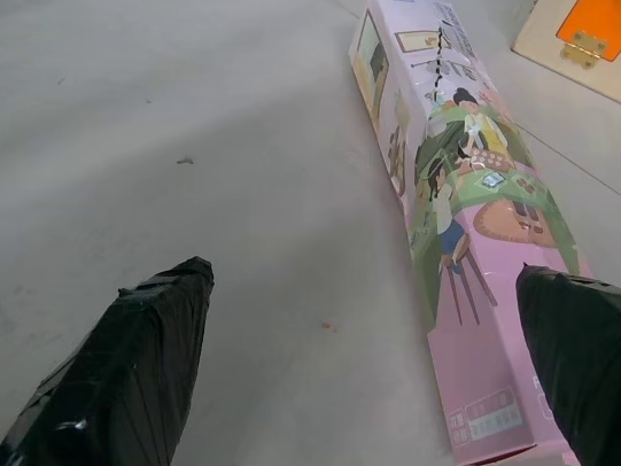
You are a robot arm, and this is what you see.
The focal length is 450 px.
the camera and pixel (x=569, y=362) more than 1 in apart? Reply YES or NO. YES
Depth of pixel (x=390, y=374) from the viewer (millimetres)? 172 mm
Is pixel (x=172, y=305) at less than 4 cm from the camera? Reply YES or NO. NO
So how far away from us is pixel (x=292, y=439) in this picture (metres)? 0.150 m
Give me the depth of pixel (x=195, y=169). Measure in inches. 9.0 in
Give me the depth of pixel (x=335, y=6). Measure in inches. 14.4 in
